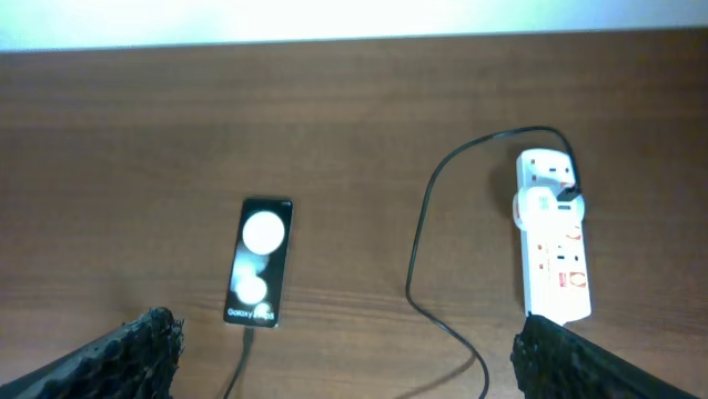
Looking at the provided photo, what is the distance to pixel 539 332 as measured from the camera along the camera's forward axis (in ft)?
0.28

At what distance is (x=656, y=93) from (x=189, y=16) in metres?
0.69

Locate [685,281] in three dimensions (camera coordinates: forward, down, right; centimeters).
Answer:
(42.7, 9.7, 39.3)

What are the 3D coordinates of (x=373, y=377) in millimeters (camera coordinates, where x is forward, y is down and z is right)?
(421, 208, 23)

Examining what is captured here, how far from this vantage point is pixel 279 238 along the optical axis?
0.47 metres

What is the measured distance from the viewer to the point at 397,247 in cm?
46.8

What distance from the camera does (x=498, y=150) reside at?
499 millimetres

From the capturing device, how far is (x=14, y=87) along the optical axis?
0.61 meters

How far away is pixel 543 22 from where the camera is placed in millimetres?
539

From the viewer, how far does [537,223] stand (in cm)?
41.6

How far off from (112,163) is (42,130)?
0.15 m

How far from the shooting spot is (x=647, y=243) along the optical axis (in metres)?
0.45

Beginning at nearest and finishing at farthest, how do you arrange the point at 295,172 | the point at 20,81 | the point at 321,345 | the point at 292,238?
the point at 321,345 → the point at 292,238 → the point at 295,172 → the point at 20,81

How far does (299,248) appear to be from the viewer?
0.48 meters

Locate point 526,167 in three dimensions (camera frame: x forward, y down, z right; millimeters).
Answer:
(457, -41, 219)

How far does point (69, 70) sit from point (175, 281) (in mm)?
438

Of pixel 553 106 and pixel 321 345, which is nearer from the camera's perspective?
pixel 321 345

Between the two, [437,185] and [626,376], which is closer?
[626,376]

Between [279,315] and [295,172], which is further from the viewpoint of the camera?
[295,172]

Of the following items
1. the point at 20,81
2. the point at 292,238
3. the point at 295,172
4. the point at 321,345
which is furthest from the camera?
the point at 20,81

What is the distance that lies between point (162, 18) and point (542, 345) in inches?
25.96

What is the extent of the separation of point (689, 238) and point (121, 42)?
2.902 ft

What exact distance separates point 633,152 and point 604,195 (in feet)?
0.25
